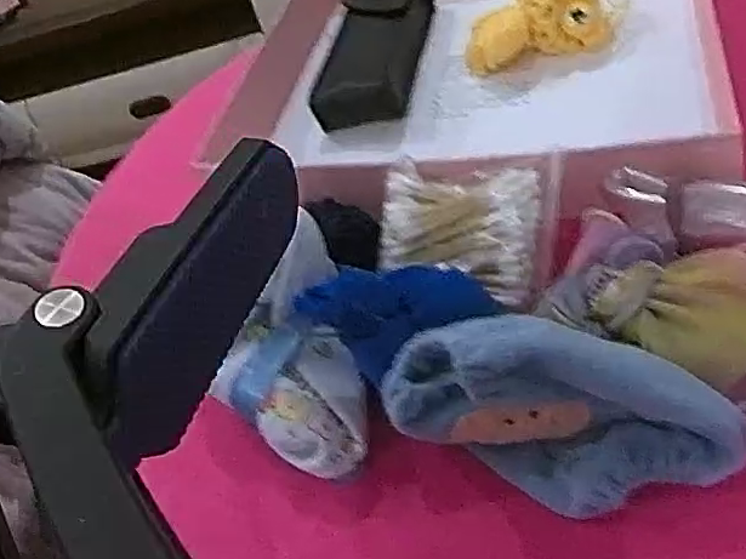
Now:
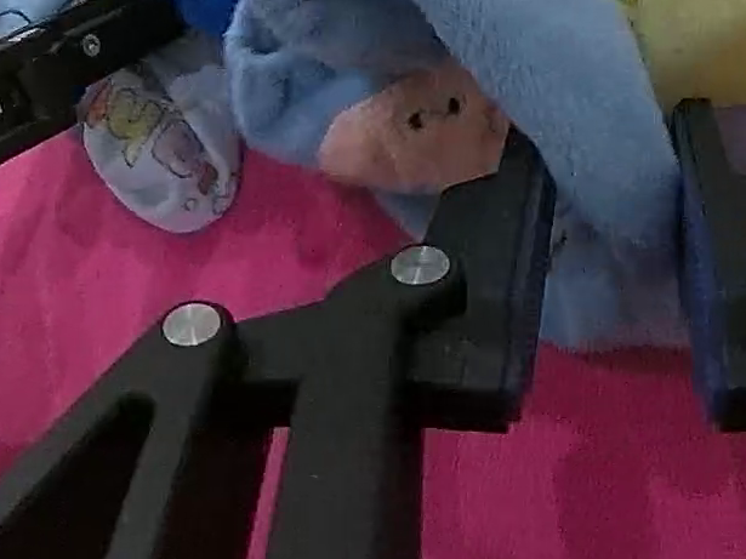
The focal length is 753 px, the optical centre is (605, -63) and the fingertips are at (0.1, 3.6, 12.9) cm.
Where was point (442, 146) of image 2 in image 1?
[523, 429]
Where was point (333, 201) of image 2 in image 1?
[439, 454]
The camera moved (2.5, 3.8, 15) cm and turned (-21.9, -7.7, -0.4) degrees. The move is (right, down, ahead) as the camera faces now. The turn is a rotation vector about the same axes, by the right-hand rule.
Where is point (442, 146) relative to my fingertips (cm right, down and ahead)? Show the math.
Same point in image 1: (523, 429)
Lens distortion: too large to triangulate
Depth: about 11.4 cm
Right of the camera: about -2.6 cm
Down from the camera: about 3.3 cm
Offset = (right, down, depth) - fingertips = (-2.6, 3.3, 11.4) - (0.1, 3.6, 12.9) = (-2.7, -0.3, -1.5) cm
If I closed now, would that point be between the fingertips? maybe
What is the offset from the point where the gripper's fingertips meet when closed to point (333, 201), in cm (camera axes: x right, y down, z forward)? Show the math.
Same point in image 1: (439, 454)
Lens distortion: too large to triangulate
Depth: about 16.7 cm
Right of the camera: about -6.6 cm
Down from the camera: about 6.5 cm
Offset = (right, down, depth) - fingertips = (-6.6, 6.5, 16.7) - (0.1, 3.6, 12.9) = (-6.7, 2.9, 3.8) cm
If I closed now, would that point be between the fingertips? no
